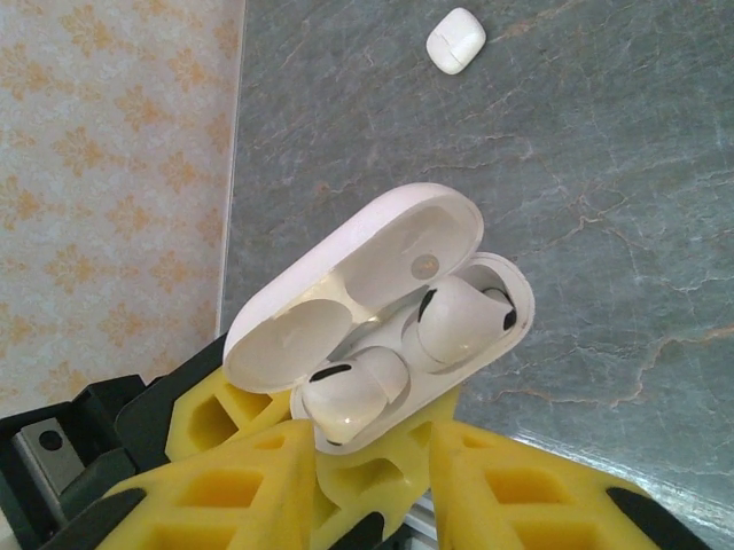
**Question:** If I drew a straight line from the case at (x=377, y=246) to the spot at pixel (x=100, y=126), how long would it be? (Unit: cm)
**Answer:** It's about 60.2cm.

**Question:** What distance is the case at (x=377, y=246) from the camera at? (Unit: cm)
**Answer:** Depth: 8.3cm.

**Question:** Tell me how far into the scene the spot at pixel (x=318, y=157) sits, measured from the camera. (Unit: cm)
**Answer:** Estimated at 49.1cm.

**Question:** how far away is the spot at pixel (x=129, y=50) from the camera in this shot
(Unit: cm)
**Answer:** The depth is 56.6cm.

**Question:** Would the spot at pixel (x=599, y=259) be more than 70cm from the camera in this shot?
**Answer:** No.

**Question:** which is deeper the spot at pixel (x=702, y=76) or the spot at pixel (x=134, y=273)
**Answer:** The spot at pixel (x=134, y=273), it's more distant.

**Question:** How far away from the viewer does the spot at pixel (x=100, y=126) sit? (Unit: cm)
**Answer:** About 55.0cm from the camera.

